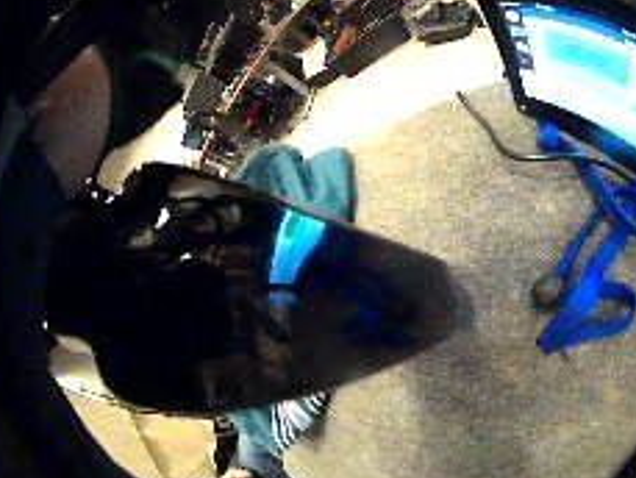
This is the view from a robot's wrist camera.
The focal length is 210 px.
[INFO] front-most of the spot at column 365, row 195, the spot at column 481, row 376: the spot at column 481, row 376
[INFO] nearest pick (the spot at column 476, row 148, the spot at column 534, row 373): the spot at column 534, row 373
[INFO] the spot at column 492, row 293 depth: 0.09 metres
[INFO] camera-to-spot at column 456, row 184 distance: 0.12 metres
[INFO] the spot at column 345, row 159 depth estimate: 0.20 metres
[INFO] estimated 3D distance, the spot at column 481, row 376 to the spot at column 365, row 195: 0.17 metres
[INFO] 3D distance between the spot at column 492, row 293 and the spot at column 476, row 148: 0.10 metres
[INFO] Distance (the spot at column 345, row 159, the spot at column 534, row 373): 0.23 metres
